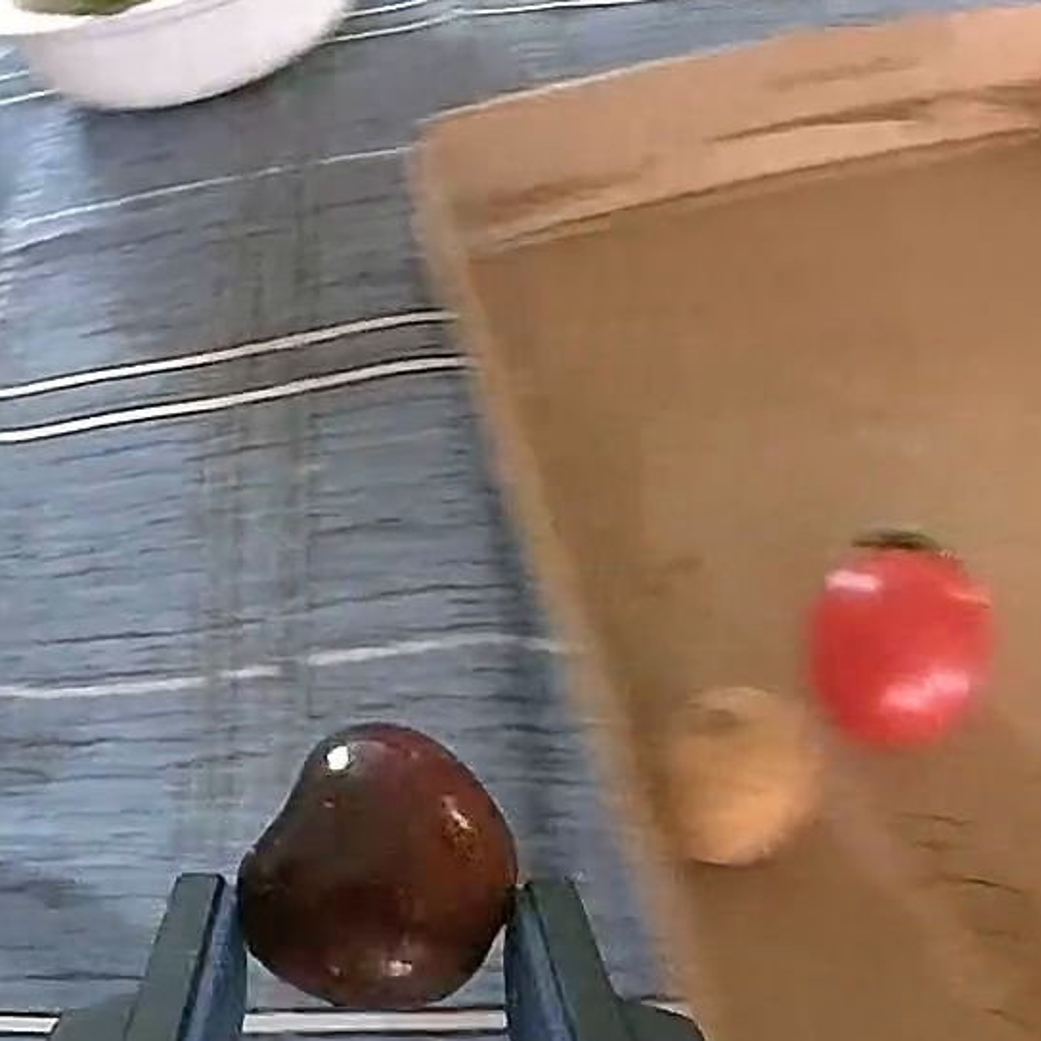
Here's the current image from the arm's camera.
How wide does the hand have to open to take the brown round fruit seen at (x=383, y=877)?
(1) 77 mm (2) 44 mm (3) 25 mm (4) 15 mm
3
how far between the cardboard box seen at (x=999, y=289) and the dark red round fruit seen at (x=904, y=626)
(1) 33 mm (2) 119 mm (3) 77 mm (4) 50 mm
2
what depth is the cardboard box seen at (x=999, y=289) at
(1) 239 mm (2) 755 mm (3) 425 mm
1
